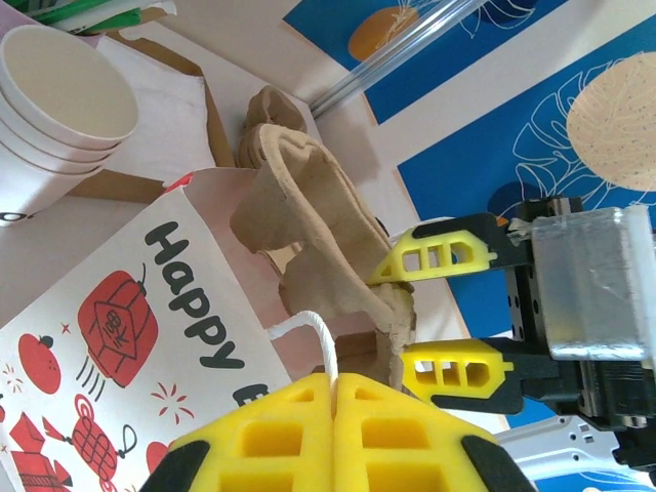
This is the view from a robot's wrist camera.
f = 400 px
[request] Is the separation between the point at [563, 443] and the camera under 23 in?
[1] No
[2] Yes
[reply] 2
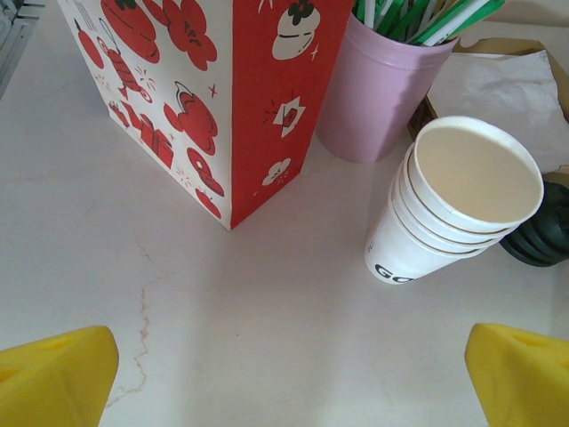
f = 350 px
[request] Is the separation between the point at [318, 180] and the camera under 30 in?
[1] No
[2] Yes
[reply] 2
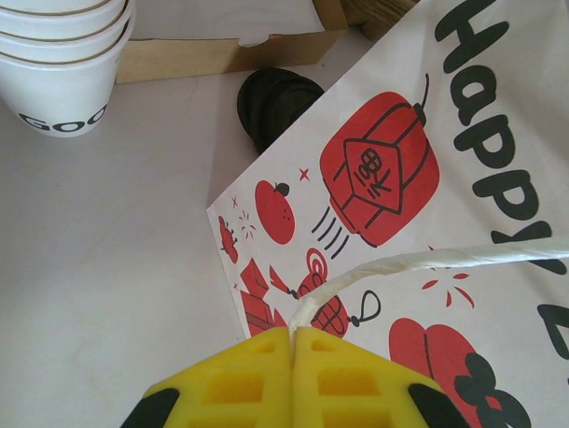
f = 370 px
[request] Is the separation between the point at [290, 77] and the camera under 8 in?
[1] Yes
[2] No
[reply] 2
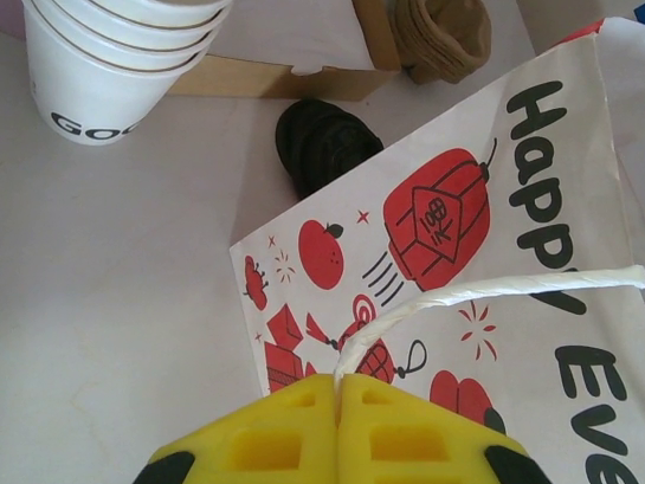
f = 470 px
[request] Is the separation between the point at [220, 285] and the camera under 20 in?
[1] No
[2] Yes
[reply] 2
